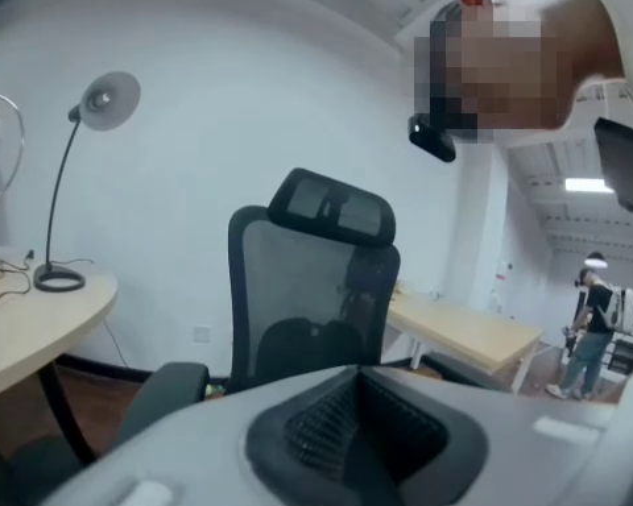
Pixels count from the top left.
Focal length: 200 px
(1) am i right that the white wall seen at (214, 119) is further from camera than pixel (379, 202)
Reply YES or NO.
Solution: YES.
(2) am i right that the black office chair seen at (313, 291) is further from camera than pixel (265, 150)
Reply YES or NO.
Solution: NO.
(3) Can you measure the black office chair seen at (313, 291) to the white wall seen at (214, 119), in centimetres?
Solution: Approx. 90.9cm.
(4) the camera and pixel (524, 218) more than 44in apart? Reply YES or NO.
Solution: YES.
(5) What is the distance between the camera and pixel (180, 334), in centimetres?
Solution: Approx. 80.1cm.
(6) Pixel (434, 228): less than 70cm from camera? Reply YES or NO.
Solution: NO.
